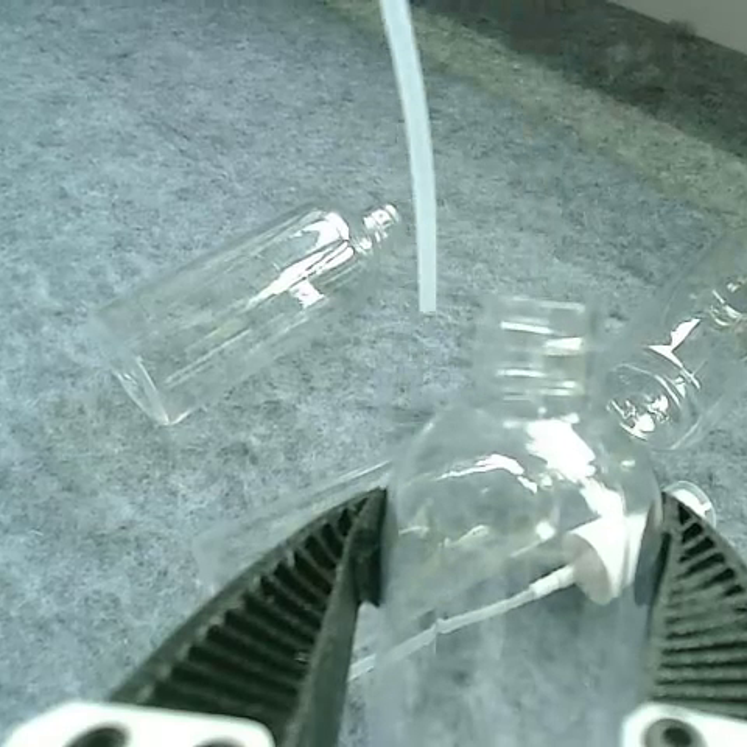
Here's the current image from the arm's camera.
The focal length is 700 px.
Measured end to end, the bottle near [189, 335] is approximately 12 centimeters.
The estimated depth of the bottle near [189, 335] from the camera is 25 centimeters.
